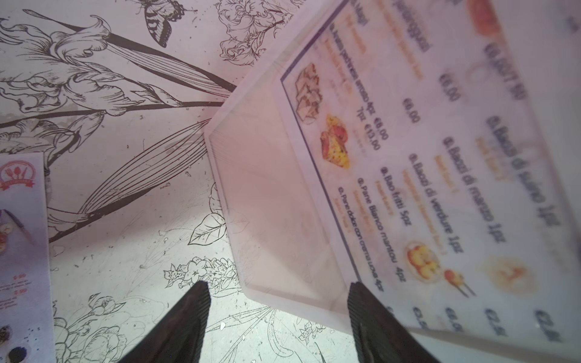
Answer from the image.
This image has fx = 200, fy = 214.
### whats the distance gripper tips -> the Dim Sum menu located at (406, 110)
9.1 centimeters

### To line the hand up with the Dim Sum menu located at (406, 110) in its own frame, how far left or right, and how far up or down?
right 4.8 centimeters / up 7.4 centimeters

